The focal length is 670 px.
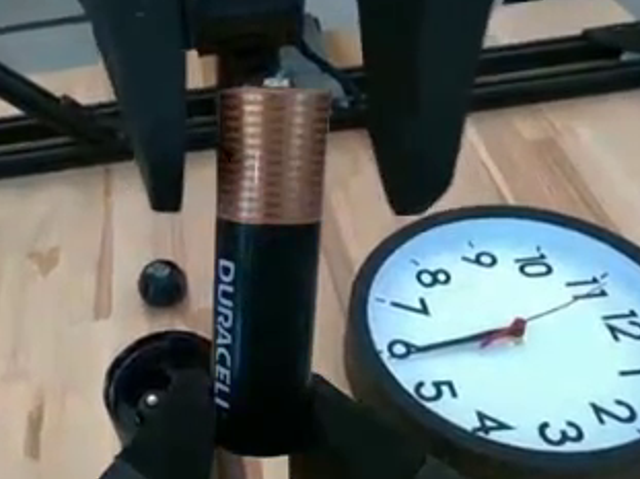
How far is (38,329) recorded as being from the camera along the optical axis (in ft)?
1.501

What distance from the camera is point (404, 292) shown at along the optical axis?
0.464m

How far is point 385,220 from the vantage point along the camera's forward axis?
1.794ft

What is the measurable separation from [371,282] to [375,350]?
0.055 meters

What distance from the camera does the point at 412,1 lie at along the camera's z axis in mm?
94

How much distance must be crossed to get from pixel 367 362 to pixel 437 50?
320mm

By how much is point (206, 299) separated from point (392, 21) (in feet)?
1.334

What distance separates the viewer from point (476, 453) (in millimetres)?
357

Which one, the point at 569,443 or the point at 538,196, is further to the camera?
the point at 538,196

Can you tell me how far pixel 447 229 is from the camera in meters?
0.491

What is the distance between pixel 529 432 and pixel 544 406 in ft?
0.072

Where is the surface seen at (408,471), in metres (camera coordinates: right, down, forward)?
(0.009, 0.025, 0.072)

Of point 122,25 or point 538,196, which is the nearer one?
point 122,25

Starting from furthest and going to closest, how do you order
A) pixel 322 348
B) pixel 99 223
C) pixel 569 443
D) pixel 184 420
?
pixel 99 223 → pixel 322 348 → pixel 569 443 → pixel 184 420

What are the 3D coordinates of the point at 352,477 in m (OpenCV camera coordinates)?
(0.003, 0.026, 0.072)

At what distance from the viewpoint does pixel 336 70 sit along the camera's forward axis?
65.1 cm

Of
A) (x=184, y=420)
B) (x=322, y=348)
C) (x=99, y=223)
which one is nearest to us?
(x=184, y=420)

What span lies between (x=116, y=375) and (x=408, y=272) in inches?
12.65

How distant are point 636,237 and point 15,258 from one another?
0.473 m

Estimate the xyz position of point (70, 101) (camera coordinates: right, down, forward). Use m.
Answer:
(-0.220, -0.123, 0.572)

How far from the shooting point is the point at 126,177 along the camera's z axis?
59.0cm

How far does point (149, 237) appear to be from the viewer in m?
0.533
